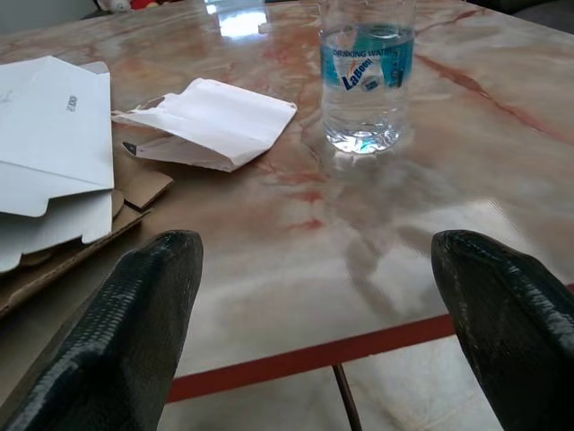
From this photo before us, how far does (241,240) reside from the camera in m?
0.186

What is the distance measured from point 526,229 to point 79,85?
1.211 feet

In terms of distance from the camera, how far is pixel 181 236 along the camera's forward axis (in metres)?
0.090

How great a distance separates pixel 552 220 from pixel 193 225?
0.178m

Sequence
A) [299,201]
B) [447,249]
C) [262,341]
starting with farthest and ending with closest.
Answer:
[299,201] > [262,341] > [447,249]

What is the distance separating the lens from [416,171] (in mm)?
212

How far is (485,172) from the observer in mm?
203

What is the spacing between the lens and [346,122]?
222 millimetres

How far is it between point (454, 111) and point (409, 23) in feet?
0.312

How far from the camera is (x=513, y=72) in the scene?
0.979 feet

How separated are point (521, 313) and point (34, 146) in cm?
23.8

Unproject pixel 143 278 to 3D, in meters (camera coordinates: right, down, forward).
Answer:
(-0.027, 0.012, 0.067)

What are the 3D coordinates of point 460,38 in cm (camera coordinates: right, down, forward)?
(18.0, -18.4, 37.9)

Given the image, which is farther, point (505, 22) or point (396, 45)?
point (505, 22)

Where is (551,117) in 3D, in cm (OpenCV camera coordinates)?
(17.3, -6.4, 23.9)

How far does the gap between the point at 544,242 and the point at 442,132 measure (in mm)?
106

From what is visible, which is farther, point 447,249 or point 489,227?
point 489,227

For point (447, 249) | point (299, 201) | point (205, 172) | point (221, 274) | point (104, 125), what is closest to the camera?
point (447, 249)

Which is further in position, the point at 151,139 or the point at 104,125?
the point at 104,125

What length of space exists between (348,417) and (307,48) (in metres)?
0.685

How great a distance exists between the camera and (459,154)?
0.720 feet

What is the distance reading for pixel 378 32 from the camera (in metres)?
0.186

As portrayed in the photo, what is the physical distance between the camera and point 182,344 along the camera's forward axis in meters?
0.088
